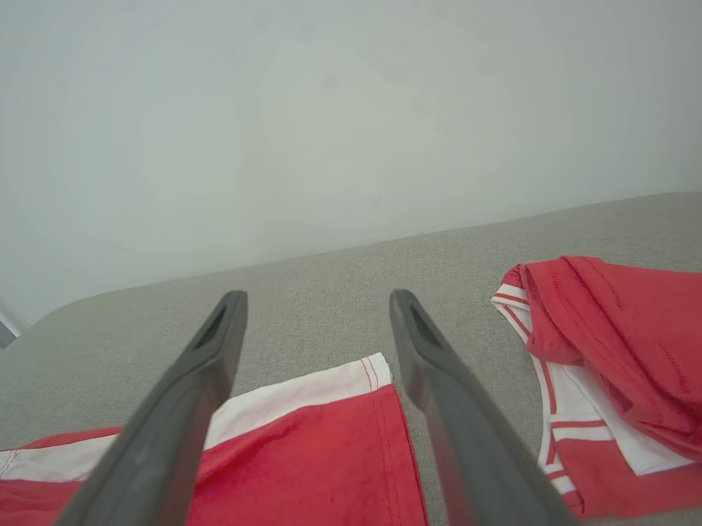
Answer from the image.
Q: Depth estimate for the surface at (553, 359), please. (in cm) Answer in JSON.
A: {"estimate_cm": 23}
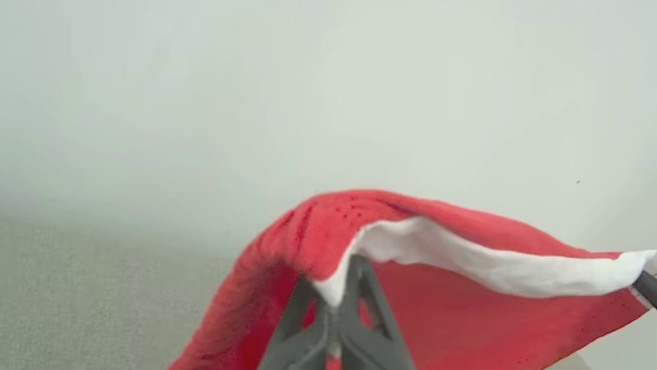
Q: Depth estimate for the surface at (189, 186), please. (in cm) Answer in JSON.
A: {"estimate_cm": 57}
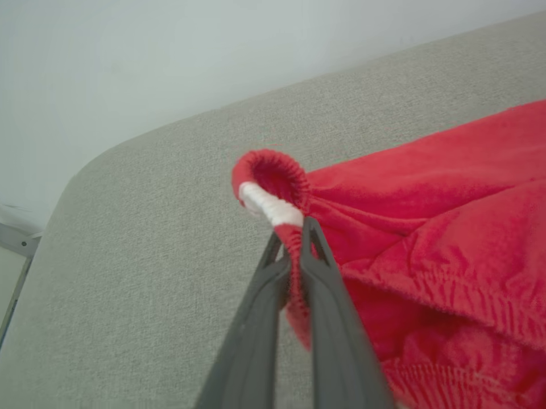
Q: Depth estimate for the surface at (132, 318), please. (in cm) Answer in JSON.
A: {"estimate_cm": 20}
